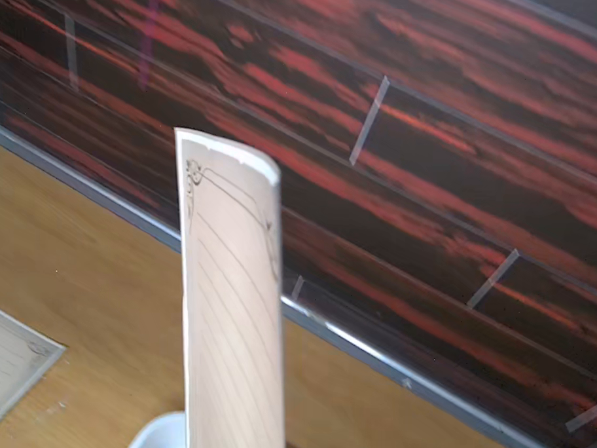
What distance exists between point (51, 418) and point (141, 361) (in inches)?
4.72

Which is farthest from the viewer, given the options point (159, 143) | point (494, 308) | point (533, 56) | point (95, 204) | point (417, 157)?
point (95, 204)

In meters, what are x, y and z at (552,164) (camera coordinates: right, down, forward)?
(0.261, -0.057, 0.475)

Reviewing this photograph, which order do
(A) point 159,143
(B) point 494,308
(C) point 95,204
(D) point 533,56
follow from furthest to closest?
(C) point 95,204 → (A) point 159,143 → (B) point 494,308 → (D) point 533,56

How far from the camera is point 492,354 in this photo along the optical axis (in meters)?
0.621

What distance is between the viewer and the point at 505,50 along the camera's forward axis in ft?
1.454

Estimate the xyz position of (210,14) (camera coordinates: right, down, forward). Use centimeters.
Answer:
(-10.9, -23.7, 53.9)

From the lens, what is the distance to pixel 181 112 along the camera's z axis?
0.625 metres

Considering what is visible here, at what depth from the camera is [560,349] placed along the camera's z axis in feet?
1.892

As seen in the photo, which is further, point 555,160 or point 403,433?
point 403,433

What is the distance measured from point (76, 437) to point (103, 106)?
449 mm

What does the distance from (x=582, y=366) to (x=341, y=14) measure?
0.502 m

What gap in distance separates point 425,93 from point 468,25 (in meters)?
0.071

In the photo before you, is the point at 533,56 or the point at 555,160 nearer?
the point at 533,56

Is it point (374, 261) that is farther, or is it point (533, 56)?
point (374, 261)

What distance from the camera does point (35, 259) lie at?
24.56 inches

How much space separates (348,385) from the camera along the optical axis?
647 millimetres

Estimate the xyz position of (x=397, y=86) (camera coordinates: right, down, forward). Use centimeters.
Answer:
(10.7, -13.9, 49.6)

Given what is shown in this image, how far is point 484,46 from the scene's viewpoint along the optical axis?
1.470 feet

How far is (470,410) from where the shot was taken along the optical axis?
676 mm

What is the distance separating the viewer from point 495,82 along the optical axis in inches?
18.08

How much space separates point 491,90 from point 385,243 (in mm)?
219

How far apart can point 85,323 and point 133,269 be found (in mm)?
114
